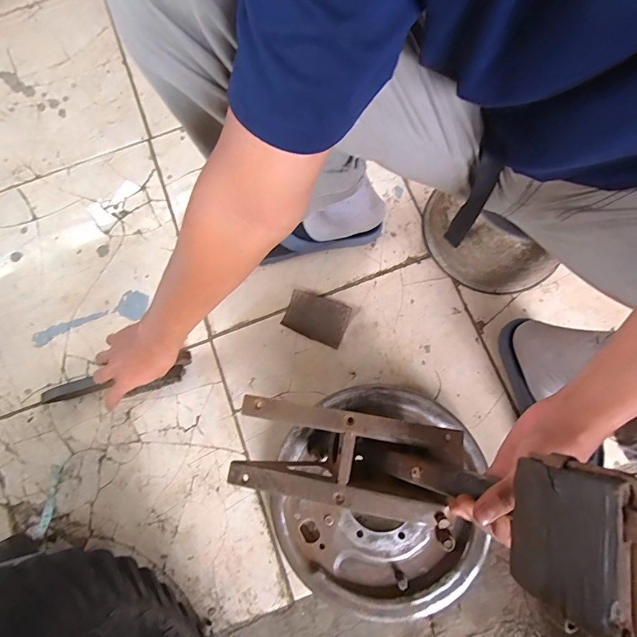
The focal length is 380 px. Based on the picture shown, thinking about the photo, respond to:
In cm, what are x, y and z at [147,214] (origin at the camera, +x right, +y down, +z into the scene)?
(-30.6, -18.5, 68.0)

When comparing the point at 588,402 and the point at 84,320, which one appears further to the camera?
the point at 84,320

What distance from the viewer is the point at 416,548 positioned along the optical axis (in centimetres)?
52.7

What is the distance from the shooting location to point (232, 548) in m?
0.558

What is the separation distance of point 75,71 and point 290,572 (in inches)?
38.79

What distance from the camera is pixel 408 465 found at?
40.8 centimetres

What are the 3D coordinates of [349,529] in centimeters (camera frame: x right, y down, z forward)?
(4.4, 29.8, 53.7)

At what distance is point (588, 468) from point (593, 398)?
0.100 metres

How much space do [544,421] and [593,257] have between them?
0.602ft

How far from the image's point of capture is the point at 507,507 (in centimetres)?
29.9

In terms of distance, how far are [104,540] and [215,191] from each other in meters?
0.569

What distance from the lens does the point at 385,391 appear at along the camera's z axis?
55.3cm

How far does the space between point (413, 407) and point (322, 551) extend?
0.239 m

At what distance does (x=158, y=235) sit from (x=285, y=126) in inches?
20.46

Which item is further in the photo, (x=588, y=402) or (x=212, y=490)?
(x=212, y=490)

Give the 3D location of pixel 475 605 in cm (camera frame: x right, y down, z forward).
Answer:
(22.1, 40.4, 53.5)

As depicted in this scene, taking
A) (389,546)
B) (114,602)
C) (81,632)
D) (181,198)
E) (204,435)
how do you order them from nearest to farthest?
(81,632), (114,602), (389,546), (204,435), (181,198)

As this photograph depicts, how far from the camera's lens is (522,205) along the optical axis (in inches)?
16.23

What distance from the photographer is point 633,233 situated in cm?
34.1

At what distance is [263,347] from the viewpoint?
2.025 ft

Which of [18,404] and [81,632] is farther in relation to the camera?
[18,404]

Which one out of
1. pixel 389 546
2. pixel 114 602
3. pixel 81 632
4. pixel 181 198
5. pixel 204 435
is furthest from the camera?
pixel 181 198

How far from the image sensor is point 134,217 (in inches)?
26.68
